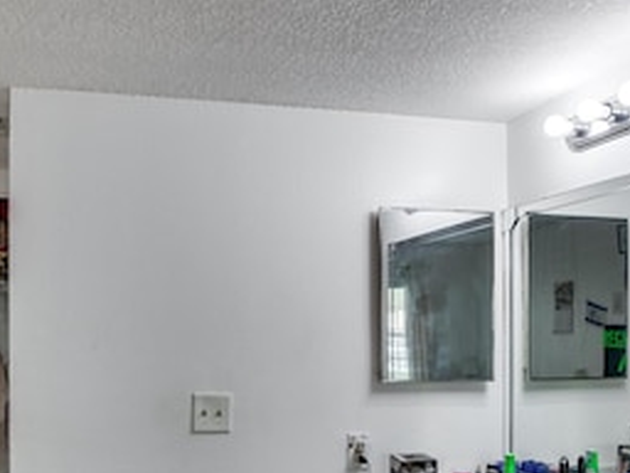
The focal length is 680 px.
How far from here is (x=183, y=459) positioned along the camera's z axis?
1.98m

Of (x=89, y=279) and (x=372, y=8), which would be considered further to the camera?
(x=89, y=279)

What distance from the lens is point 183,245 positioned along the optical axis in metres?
2.09

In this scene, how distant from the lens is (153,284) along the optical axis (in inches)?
80.1

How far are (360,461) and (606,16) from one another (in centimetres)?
138

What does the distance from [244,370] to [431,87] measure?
1.02m

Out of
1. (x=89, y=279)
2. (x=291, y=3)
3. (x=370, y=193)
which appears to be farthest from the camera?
(x=370, y=193)

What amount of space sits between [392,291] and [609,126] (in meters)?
0.75

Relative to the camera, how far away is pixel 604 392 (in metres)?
2.10

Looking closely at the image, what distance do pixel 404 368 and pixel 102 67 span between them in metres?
1.31

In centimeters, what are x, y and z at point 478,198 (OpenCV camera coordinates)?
(54, -11, 251)

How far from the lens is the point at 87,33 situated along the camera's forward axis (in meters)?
1.67

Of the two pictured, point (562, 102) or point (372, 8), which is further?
point (562, 102)

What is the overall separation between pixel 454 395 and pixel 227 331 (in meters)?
0.82

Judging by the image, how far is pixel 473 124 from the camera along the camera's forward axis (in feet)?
8.33

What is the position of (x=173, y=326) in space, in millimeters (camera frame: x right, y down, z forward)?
(-445, 282, 2035)

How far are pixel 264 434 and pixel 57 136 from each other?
43.9 inches

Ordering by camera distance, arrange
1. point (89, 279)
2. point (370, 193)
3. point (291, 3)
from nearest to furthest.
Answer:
point (291, 3) < point (89, 279) < point (370, 193)

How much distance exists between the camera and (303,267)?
2215 millimetres

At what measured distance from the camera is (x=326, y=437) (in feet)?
7.05

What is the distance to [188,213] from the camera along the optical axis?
2.11m

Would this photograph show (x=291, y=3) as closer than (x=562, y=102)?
Yes

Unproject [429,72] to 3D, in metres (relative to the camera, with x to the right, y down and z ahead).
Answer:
(0.30, -0.44, 2.07)
